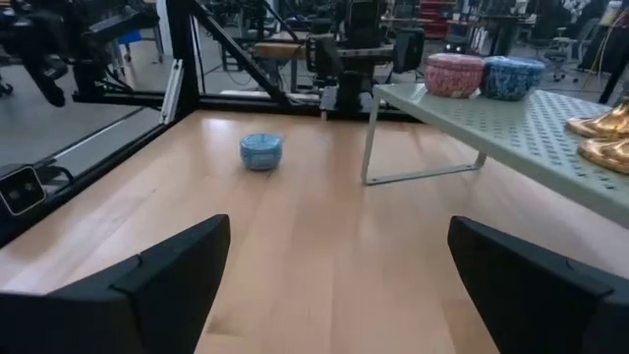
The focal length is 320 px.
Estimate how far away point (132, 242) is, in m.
0.326
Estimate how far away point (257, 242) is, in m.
0.334
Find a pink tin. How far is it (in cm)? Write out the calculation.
Position in the image: (455, 69)
Edge pixels: (425, 72), (481, 78)
Span in pixels = √((481 − 425)² + (78 − 72)²) = 56 px
Real span ≈ 6.0 cm
Distance = focal length × real span ÷ span in pixels = 320 × 6.0 ÷ 56 = 34.3 cm
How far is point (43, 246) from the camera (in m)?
0.315
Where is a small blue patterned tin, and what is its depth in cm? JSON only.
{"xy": [512, 74], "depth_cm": 34.2}
